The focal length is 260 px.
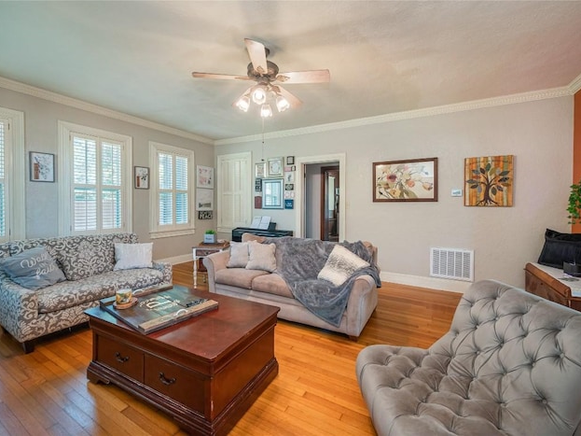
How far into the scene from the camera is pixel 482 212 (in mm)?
3707

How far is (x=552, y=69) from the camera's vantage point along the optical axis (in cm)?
278

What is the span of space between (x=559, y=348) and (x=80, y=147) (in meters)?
5.44

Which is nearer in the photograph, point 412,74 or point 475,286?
point 475,286

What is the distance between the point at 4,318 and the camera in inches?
94.2

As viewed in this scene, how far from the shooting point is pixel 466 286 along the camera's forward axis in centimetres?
385

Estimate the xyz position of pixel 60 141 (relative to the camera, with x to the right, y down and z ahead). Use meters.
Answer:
(-3.30, -1.09, 3.75)

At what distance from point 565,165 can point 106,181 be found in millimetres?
6573

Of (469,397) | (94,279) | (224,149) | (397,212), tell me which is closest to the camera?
(469,397)

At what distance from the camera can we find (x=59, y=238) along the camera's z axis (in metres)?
3.07

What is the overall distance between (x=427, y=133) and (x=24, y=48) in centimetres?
493

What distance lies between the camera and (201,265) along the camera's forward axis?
16.2 feet

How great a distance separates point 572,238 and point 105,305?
183 inches

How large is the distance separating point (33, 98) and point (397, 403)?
5144mm

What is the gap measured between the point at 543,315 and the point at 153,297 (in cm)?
249

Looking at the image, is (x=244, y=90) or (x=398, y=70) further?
(x=244, y=90)

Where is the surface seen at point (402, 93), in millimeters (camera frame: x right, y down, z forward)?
(1487, -1646, 3455)

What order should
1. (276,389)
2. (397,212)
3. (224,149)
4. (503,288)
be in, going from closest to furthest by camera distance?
(503,288) → (276,389) → (397,212) → (224,149)

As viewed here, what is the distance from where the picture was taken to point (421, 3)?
1.89 meters

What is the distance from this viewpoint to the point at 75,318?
2.53 meters

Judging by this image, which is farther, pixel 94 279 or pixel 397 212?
pixel 397 212

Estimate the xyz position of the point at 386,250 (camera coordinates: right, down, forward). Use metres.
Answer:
(1.62, 0.55, 4.39)

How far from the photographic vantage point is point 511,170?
350 cm
